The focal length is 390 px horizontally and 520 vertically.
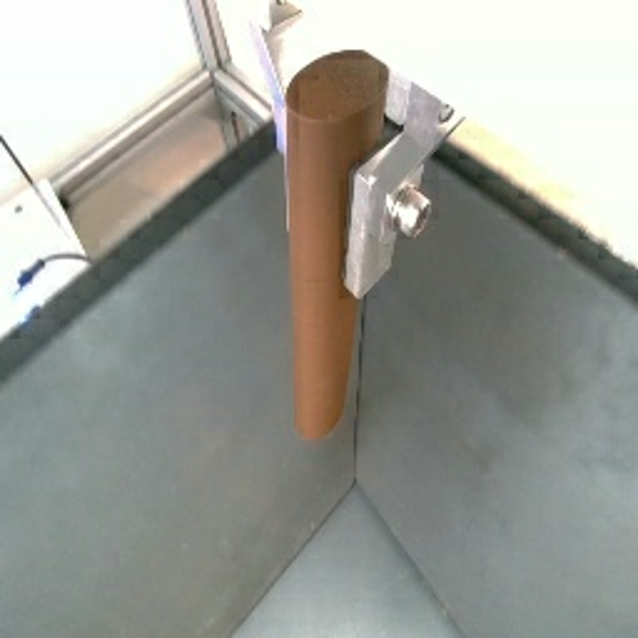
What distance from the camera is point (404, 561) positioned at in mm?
312

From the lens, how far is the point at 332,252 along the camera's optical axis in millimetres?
143

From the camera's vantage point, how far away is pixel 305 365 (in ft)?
0.611

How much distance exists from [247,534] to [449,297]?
7.99 inches

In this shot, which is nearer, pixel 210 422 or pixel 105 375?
pixel 105 375

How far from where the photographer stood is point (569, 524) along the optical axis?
23.7 centimetres

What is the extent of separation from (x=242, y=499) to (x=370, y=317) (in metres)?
0.148

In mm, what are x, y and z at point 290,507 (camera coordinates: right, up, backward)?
(-17, -112, -313)

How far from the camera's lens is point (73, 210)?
627 millimetres

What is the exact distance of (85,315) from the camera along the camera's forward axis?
9.78 inches

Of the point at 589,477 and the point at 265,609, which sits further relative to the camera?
the point at 265,609

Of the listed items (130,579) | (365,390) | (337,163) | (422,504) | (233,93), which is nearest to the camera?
(337,163)

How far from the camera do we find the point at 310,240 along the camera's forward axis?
0.142m

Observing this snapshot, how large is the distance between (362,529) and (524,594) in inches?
4.78

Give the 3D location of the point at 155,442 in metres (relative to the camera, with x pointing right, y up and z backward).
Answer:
(-0.108, -0.063, -0.269)

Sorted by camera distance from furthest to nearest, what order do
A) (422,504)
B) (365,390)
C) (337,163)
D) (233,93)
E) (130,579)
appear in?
(233,93), (365,390), (422,504), (130,579), (337,163)

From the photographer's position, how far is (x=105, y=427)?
257 millimetres

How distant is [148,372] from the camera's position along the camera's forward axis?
26.5 centimetres

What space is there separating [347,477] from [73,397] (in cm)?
21.2

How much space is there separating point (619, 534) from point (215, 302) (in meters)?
0.272

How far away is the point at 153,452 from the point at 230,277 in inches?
4.16

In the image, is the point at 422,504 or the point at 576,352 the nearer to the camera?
the point at 576,352

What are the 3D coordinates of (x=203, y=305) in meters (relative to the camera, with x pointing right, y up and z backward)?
(-0.077, 0.009, -0.276)
